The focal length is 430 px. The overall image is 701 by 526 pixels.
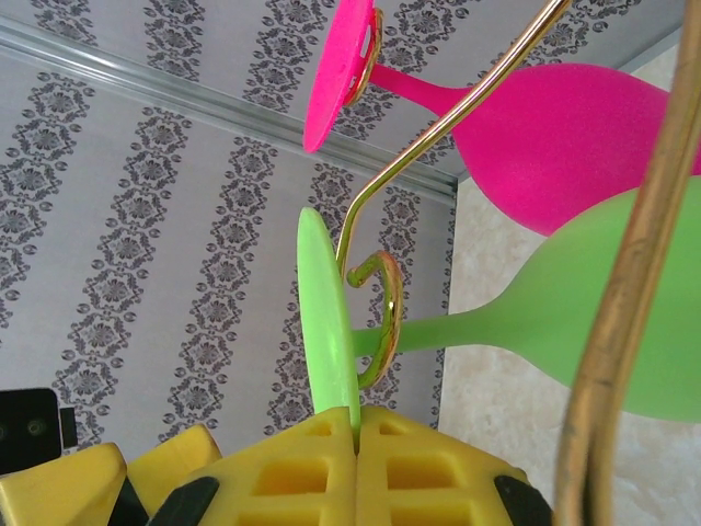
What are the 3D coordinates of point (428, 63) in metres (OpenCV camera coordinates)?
(0.098, -0.257, 0.539)

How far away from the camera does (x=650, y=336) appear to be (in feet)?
0.349

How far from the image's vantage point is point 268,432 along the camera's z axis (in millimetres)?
607

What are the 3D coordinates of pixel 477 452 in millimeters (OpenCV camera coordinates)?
(21, 30, 71)

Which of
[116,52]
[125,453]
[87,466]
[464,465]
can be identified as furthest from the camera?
[116,52]

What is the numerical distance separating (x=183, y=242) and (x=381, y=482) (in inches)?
23.97

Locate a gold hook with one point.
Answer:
[392, 307]

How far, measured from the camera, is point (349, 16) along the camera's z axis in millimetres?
152

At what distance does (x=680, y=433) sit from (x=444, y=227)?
1.681 ft

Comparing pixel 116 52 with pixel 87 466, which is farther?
pixel 116 52

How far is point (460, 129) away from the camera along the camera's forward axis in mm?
187

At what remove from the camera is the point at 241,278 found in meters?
0.637

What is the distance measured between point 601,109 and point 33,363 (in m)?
0.627

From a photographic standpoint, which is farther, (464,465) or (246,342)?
(246,342)

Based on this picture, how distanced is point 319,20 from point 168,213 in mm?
330

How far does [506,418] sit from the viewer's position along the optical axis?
504mm

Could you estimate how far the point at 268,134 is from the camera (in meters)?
0.687

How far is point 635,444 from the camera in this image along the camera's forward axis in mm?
359
